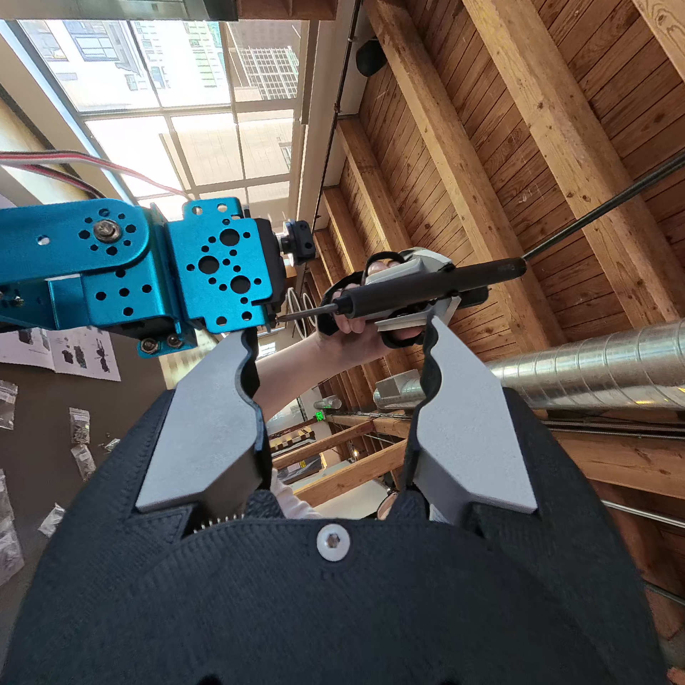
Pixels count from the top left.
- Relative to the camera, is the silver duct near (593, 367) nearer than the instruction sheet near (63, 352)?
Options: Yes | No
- No
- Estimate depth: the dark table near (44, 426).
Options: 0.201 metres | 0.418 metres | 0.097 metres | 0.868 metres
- 0.418 metres
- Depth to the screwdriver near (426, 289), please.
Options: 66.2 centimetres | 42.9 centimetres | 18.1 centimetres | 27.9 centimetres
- 18.1 centimetres
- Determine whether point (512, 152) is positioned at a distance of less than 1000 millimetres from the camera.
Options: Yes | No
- No
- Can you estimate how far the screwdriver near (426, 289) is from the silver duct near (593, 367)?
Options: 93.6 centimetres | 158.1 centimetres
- 158.1 centimetres
